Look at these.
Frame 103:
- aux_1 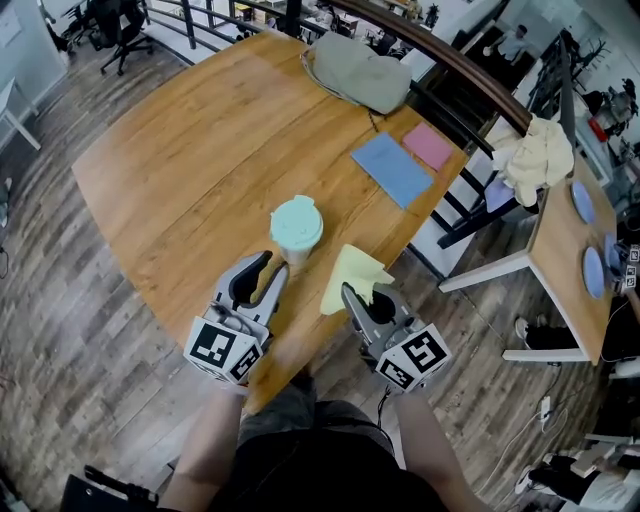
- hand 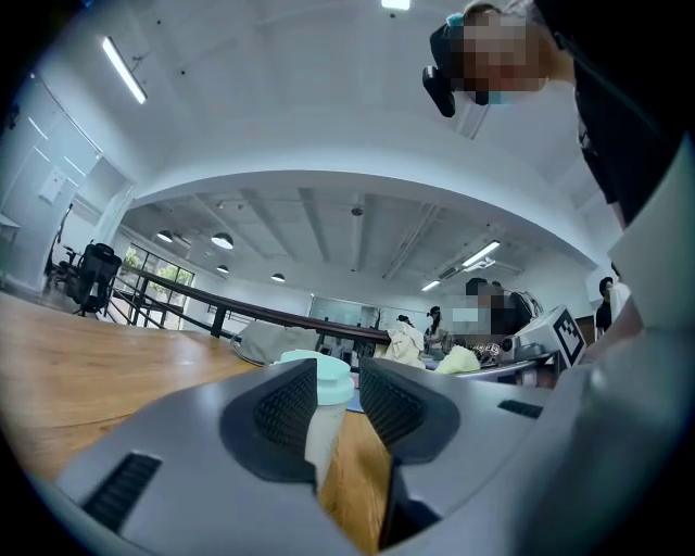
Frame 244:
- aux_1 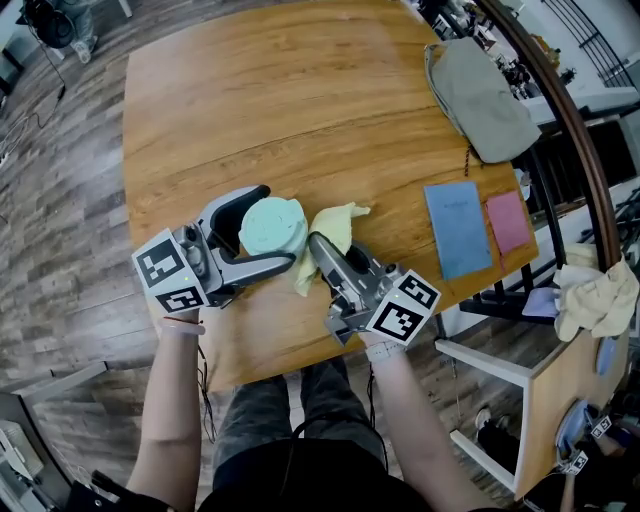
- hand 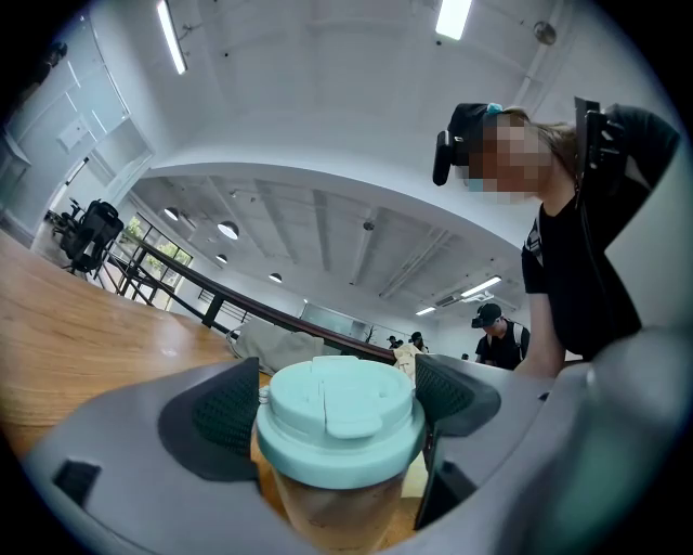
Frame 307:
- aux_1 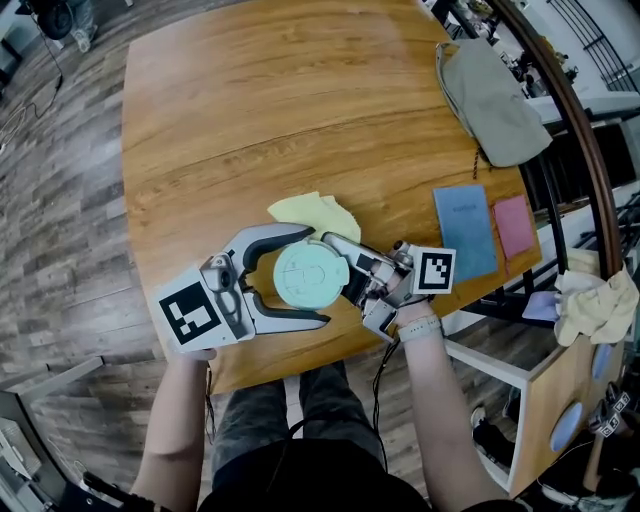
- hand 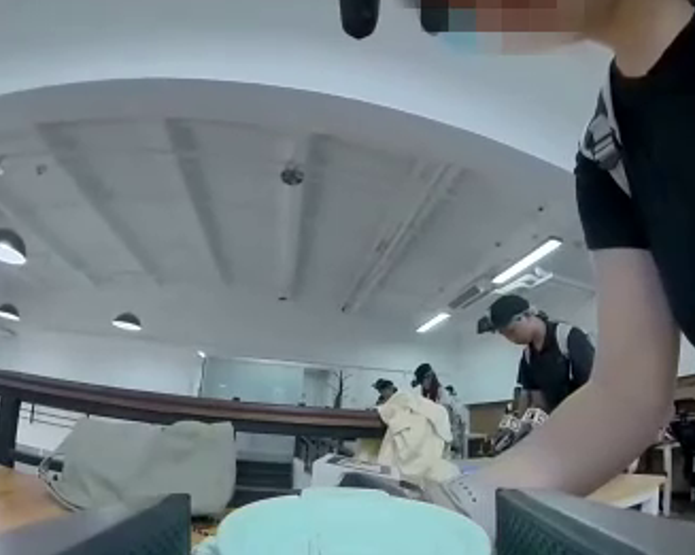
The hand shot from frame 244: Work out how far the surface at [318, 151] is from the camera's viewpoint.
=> Roughly 1.44 m.
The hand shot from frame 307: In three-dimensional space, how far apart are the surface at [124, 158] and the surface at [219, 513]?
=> Roughly 4.17 m.
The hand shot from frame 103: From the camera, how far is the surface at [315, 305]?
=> Roughly 5.85 m.
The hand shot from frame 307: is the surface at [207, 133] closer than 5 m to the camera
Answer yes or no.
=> Yes.
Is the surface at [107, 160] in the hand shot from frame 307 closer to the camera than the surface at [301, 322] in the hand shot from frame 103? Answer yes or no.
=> No.
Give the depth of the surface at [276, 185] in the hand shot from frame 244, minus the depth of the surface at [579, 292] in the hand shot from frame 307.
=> -0.89 m.
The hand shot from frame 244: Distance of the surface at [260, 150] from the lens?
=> Roughly 1.45 m.
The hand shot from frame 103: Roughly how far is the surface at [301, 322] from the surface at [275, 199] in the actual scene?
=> Roughly 3.64 m.
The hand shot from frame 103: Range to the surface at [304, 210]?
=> Roughly 3.88 m.
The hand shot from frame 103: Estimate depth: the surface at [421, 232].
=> Roughly 3.57 m.
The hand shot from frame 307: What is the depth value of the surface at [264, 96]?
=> Roughly 1.25 m.
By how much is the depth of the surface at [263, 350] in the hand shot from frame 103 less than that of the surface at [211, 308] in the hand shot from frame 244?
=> 0.25 m.
